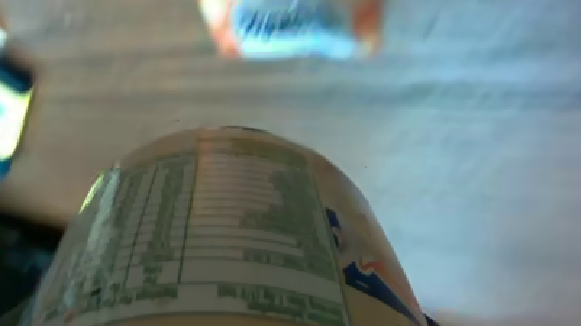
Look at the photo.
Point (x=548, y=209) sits 19.1 centimetres from the camera.
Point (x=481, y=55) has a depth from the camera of 15.0 centimetres.
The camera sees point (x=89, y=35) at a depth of 19.4 centimetres.
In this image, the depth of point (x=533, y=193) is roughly 18.7 centimetres.
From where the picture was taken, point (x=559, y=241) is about 20.2 centimetres away.
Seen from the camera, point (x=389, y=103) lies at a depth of 17.5 centimetres.
